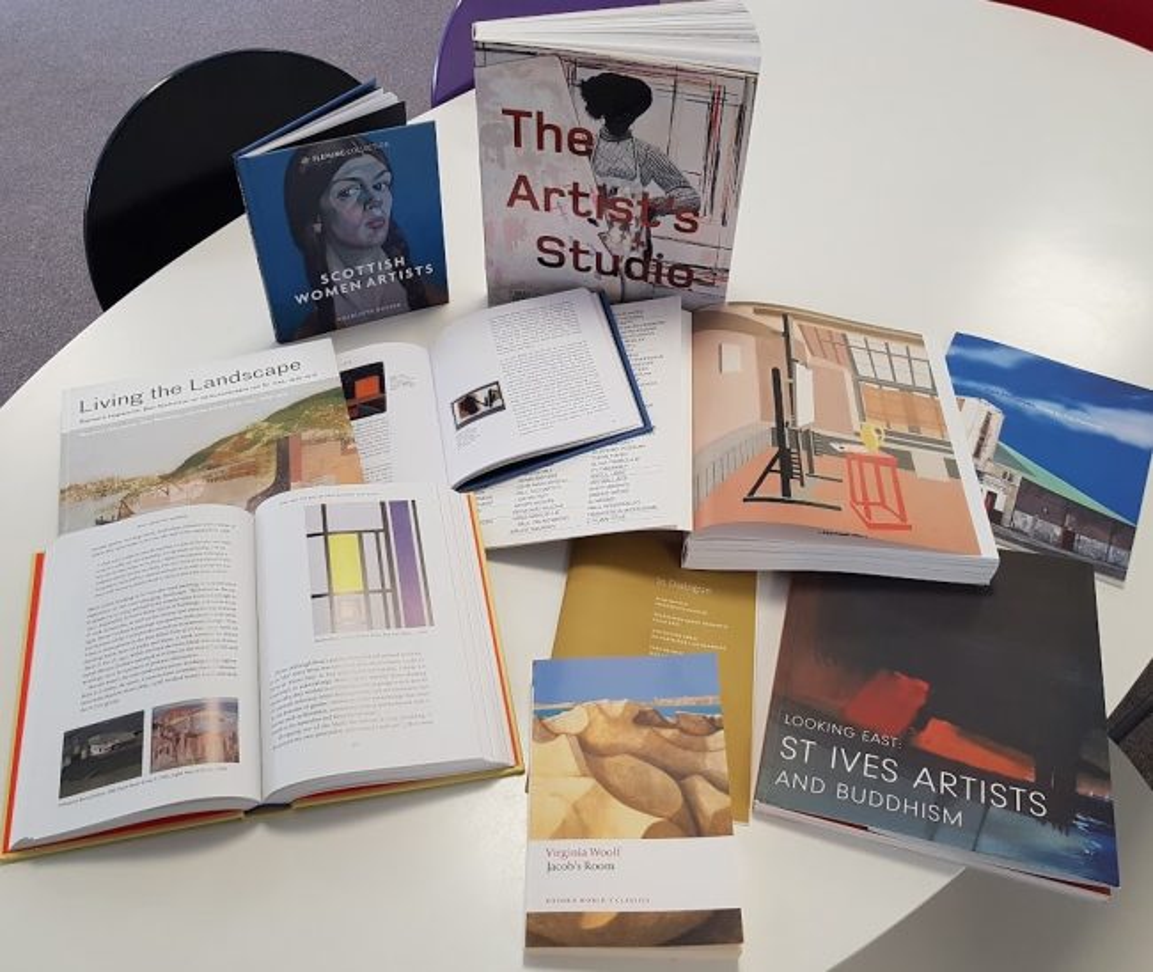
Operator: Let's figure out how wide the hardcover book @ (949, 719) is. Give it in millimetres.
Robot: Maybe 209 mm.
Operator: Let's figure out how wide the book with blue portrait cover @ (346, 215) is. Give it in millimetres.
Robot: Maybe 154 mm.
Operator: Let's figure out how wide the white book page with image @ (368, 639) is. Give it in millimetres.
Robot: Maybe 152 mm.
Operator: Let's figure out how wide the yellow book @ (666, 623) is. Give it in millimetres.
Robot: Maybe 153 mm.
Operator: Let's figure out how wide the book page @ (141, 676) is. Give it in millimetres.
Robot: Maybe 149 mm.
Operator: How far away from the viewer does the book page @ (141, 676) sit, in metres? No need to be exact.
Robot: 1.07 m from the camera.
